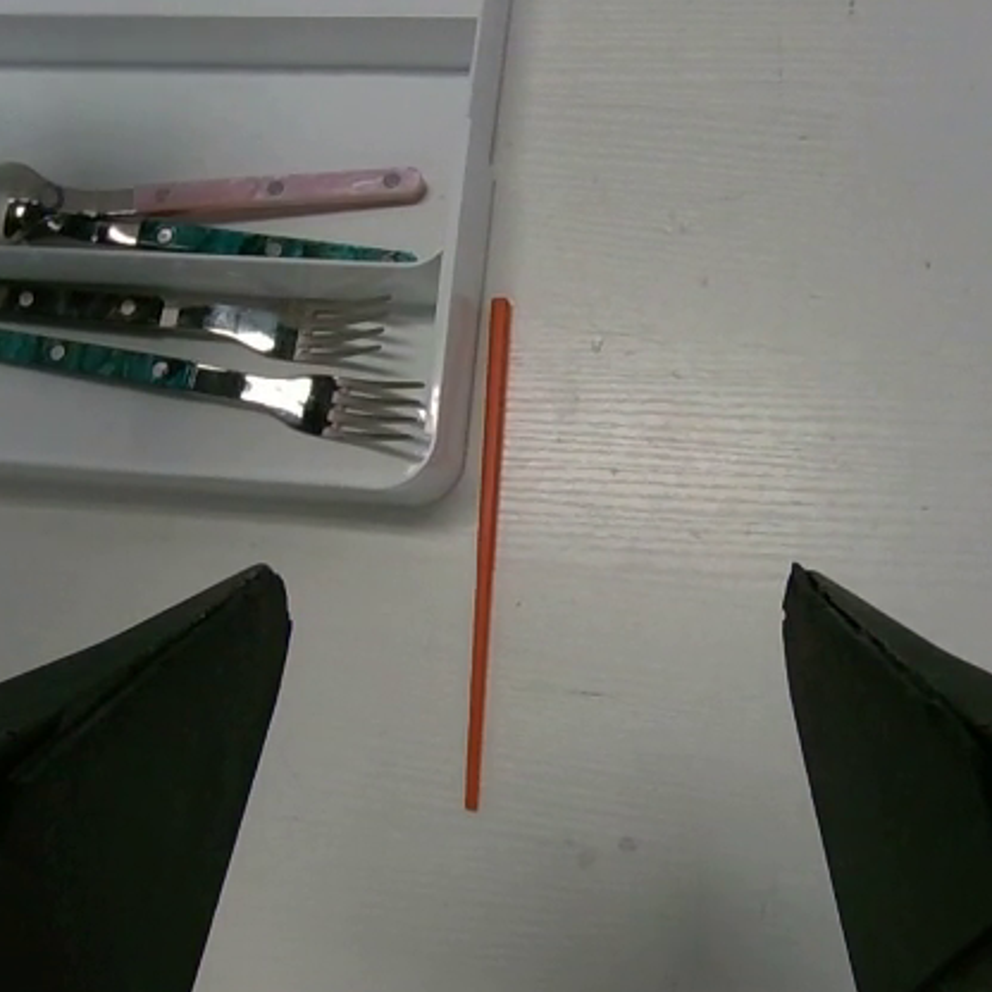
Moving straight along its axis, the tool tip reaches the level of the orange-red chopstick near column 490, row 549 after 11.8 centimeters.
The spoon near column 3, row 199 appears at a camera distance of 37.9 centimeters.
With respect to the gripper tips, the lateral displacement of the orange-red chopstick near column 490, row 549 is 2.5 centimeters left.
